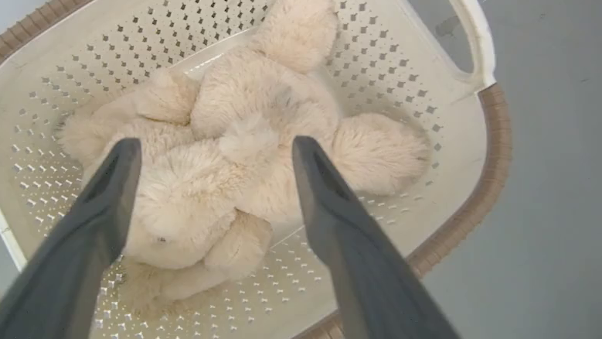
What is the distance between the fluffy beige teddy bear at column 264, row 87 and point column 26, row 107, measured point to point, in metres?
roughly 0.166 metres
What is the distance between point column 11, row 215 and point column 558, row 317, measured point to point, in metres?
roughly 0.480 metres
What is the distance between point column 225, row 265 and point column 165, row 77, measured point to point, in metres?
roughly 0.148 metres
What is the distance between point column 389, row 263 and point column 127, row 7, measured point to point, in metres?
roughly 0.237 metres
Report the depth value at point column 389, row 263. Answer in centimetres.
I'd estimate 7.1 centimetres.
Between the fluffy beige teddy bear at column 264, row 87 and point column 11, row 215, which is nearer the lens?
That would be point column 11, row 215.
